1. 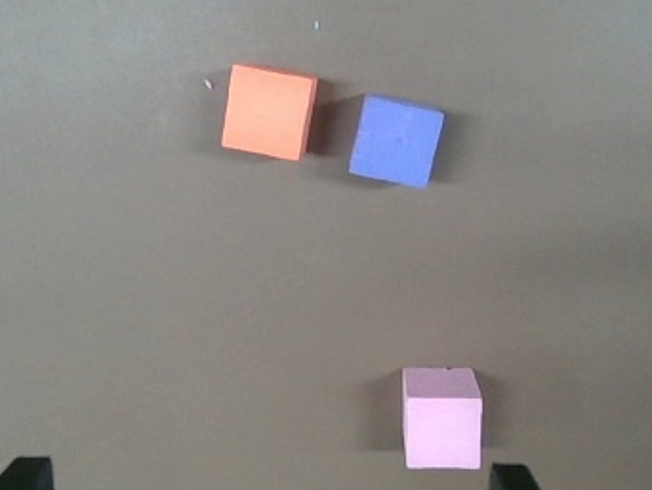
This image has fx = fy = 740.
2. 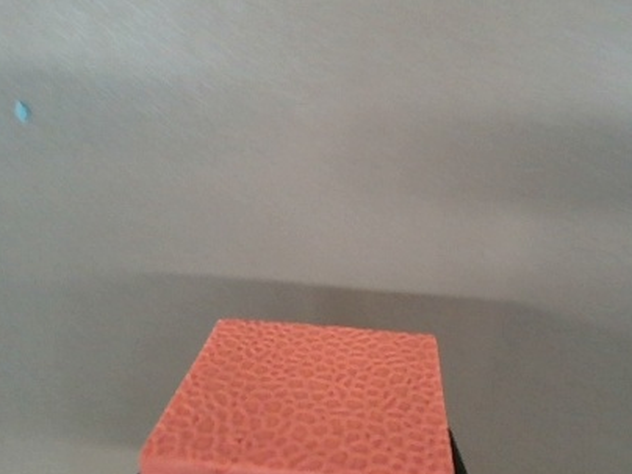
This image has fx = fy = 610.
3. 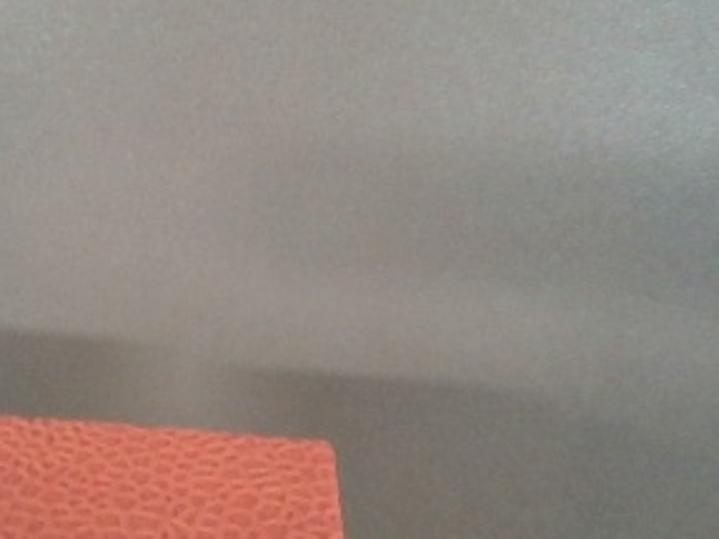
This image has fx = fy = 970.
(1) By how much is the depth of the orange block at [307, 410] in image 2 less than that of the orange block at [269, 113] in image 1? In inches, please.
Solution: 16.7 inches
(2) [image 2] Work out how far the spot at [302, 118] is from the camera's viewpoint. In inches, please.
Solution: 8.2 inches
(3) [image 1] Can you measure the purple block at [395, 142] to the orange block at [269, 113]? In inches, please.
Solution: 3.8 inches
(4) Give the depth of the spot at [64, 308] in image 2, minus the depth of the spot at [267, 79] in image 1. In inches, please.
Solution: -12.1 inches
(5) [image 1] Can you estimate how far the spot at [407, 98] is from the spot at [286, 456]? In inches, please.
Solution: 13.4 inches
